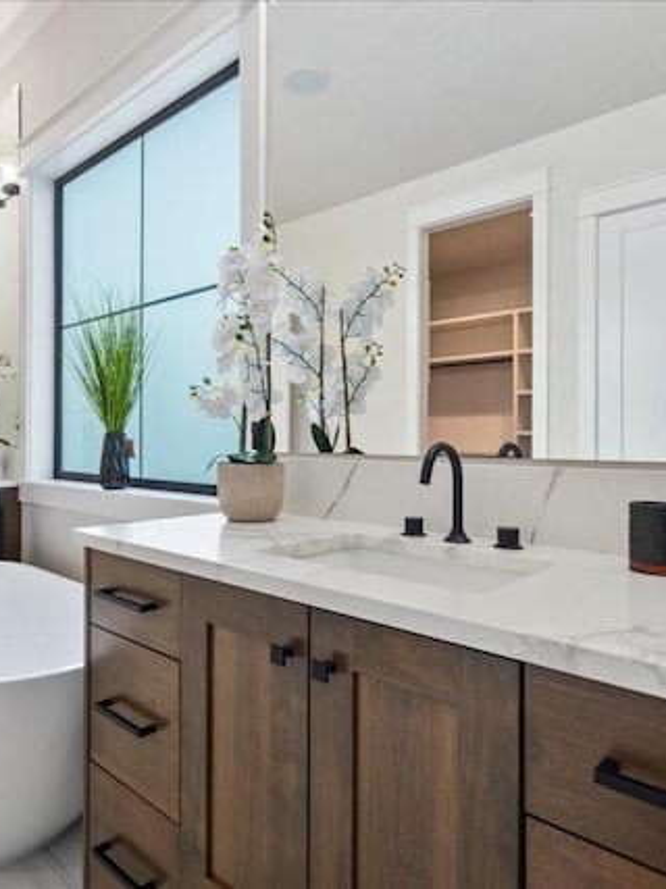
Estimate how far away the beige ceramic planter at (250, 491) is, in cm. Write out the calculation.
Edges: (217, 491), (284, 491)
True size ≈ 16.0 cm
Size in pixels = 284 - 217 = 67 px
Focal length ≈ 640 px
Distance from the camera = focal length × true size / size in pixels = 640 × 16.0 / 67 = 152.8 cm
